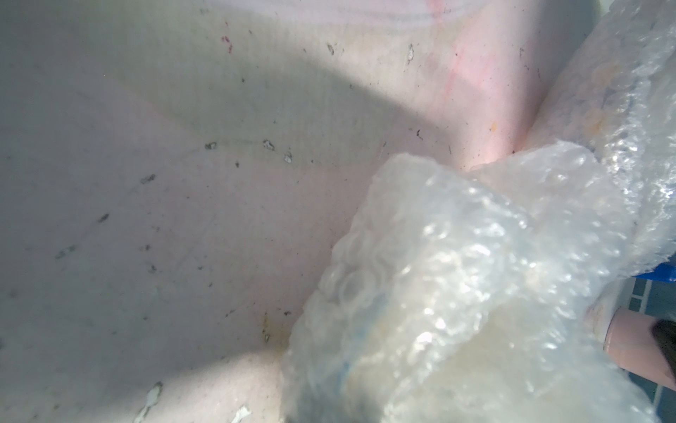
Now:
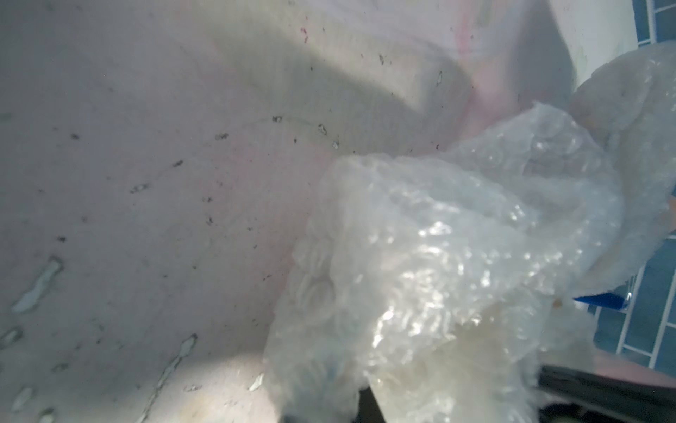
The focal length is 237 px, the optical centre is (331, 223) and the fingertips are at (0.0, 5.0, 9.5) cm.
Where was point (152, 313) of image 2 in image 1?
[107, 371]
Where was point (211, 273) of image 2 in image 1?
[164, 320]
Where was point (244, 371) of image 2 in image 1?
[221, 407]
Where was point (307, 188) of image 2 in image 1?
[261, 212]
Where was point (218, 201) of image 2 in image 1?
[158, 247]
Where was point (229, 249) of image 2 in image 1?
[180, 292]
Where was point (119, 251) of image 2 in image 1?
[57, 318]
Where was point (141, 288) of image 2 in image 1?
[90, 349]
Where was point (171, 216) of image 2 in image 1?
[108, 273]
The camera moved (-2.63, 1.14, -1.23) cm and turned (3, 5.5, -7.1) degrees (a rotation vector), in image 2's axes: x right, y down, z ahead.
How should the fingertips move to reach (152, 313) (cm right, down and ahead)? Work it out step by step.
Same point in image 1: (107, 371)
Lens distortion: small
Without the rotation = (107, 371) rotated by (-3, -5.5, 7.1) degrees = (29, 372)
Shift in x = 29 - 152 = -123 px
Pixels from centre = 29 - 331 = -302 px
Depth = (focal length · move right - pixels from centre · move ahead) / shift = (237 · (-2.63) - (-302) · (-1.23)) / (-123) = (-623.31 - 371.46) / (-123) = -994.77 / (-123) = 8.1 cm
Right of the camera ≈ -6.1 cm
Down from the camera ≈ 2.9 cm
Offset = (right, down, depth) - fingertips = (-6.1, 2.9, 8.1) - (0.0, 5.0, 9.5) = (-6.1, -2.1, -1.4) cm
Is that point where the fingertips would close? no
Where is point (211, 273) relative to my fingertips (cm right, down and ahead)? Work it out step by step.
Same point in image 1: (164, 320)
Lens distortion: small
Without the rotation = (164, 320) rotated by (-3, -5.5, 7.1) degrees = (110, 318)
Shift in x = 110 - 211 = -101 px
Pixels from centre = 110 - 331 = -221 px
Depth = (focal length · move right - pixels from centre · move ahead) / shift = (237 · (-2.63) - (-221) · (-1.23)) / (-101) = (-623.31 - 271.83) / (-101) = -895.14 / (-101) = 8.9 cm
Right of the camera ≈ -4.5 cm
Down from the camera ≈ 1.7 cm
Offset = (right, down, depth) - fingertips = (-4.5, 1.7, 8.9) - (0.0, 5.0, 9.5) = (-4.5, -3.3, -0.6) cm
Is that point where the fingertips would close? no
